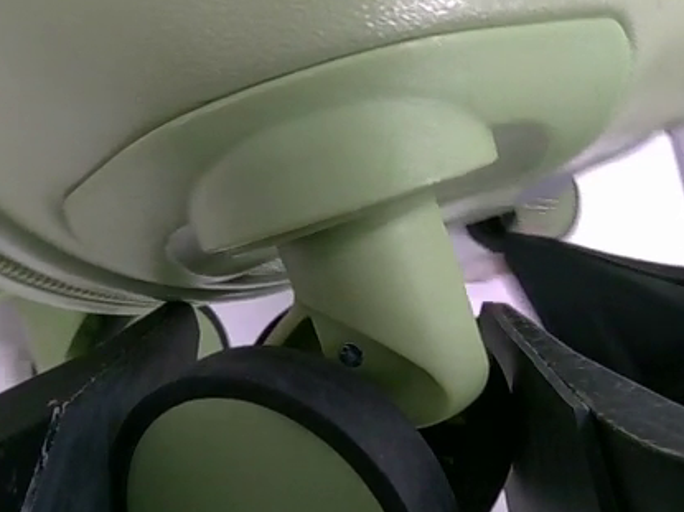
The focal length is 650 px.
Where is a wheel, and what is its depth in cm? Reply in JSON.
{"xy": [282, 499], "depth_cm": 8.9}
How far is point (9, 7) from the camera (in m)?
0.075
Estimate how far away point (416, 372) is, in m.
0.103
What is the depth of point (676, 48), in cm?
11.2
